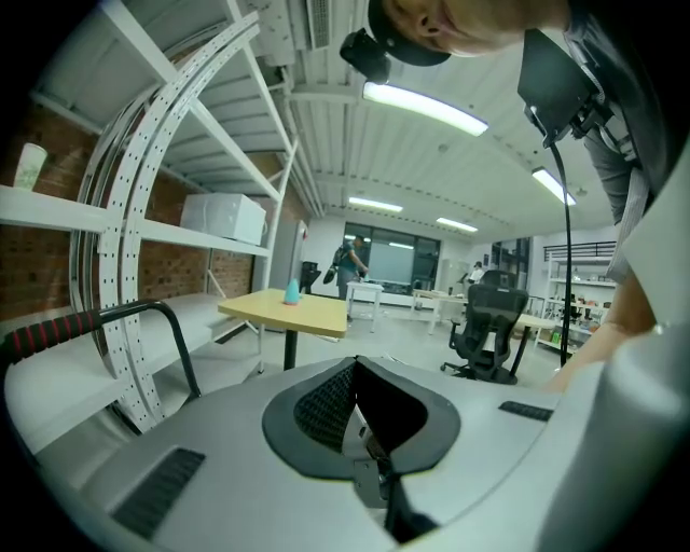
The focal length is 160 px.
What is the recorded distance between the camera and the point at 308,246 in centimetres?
484.9

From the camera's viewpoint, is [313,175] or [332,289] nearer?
[313,175]

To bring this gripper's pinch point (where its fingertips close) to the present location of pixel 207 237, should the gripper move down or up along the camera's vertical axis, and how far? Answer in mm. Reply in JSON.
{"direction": "up", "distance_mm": 205}

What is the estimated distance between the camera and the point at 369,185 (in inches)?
126.35

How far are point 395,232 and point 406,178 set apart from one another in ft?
6.98

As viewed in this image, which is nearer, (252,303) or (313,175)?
(252,303)

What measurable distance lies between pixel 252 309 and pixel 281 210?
2.61m

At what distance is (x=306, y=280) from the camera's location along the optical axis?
2.94 metres

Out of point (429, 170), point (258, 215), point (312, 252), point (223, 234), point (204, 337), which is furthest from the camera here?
point (312, 252)

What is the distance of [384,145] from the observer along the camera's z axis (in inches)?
81.19

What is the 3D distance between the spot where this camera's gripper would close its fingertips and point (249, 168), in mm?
1001

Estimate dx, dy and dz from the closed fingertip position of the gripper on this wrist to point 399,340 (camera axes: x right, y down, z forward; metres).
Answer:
(0.771, 0.994, 2.362)

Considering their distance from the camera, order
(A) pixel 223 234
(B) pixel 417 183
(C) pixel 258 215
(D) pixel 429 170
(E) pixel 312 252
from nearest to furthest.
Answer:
(A) pixel 223 234
(C) pixel 258 215
(D) pixel 429 170
(B) pixel 417 183
(E) pixel 312 252

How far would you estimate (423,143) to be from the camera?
186.1cm

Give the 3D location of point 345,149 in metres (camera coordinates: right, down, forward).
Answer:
(-0.092, -2.068, 2.279)

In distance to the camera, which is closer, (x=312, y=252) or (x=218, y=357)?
(x=218, y=357)

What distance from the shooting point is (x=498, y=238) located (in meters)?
4.00

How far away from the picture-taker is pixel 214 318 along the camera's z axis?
2.288ft

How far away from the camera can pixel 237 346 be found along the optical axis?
1.48 metres

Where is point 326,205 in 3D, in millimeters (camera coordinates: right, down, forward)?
(-764, -2148, 4732)

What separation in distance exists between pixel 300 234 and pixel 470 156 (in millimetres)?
2800

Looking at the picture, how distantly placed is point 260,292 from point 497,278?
1.77m

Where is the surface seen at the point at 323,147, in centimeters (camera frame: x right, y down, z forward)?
(-44.8, -212.0, 226.5)

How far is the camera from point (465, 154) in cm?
180.0

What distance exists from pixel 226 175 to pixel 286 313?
931 mm

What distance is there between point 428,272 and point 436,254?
623 mm

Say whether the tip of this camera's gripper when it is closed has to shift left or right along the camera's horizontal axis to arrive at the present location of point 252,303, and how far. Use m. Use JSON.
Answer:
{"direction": "left", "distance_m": 0.518}
